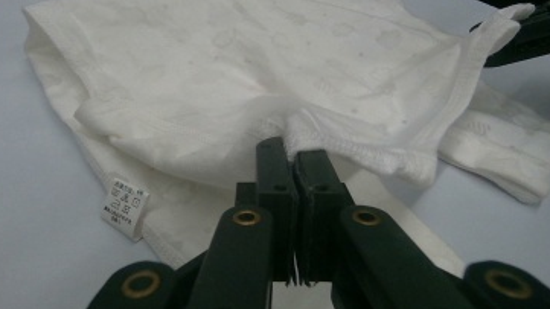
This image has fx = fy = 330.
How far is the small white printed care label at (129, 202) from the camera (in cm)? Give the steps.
Real span: about 1.7 cm
Edges: (119, 228), (135, 189)
Span in the image = sqrt((135 - 119)^2 + (228 - 189)^2) = 42 px
Distance from the camera = focal length * real span / span in the image = 330 * 1.7 / 42 = 13.4 cm
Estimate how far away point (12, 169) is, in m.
0.151
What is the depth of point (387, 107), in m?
0.165
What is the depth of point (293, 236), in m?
0.079
